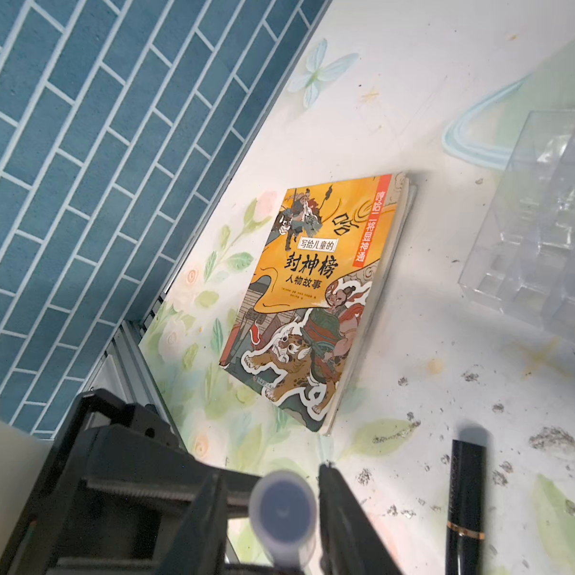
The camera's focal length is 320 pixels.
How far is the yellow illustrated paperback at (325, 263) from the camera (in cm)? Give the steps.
Physical size: about 22.8 cm
Edge pixels: (272, 401), (359, 179)
Apparent size = sqrt((359 - 272)^2 + (401 - 179)^2) = 238 px
Distance = focal length * physical size / apparent size = 320 * 22.8 / 238 = 30.7 cm
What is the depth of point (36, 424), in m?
0.616
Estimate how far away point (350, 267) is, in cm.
30.9
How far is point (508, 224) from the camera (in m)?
0.251
